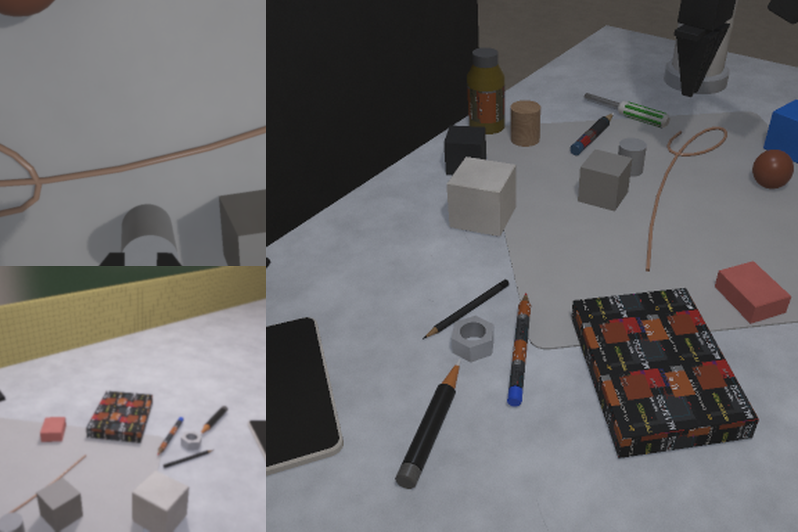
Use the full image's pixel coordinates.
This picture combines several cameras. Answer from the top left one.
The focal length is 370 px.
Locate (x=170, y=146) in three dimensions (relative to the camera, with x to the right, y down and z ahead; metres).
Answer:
(0.021, 0.008, 0.209)

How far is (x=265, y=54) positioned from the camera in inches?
7.63

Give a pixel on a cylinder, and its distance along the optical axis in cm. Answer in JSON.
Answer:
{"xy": [146, 241], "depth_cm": 19.0}

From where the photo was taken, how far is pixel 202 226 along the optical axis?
22.6 centimetres

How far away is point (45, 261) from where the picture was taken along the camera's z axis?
9.14 inches

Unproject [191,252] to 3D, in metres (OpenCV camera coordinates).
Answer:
(0.037, 0.076, 0.232)

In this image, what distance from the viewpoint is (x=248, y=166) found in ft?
0.701

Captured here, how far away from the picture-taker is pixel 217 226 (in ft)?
0.741

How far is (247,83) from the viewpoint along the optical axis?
7.82 inches

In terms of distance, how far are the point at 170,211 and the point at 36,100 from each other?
10.0cm

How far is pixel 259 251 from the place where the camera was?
0.597ft

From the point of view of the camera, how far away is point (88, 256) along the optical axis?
23.1 cm
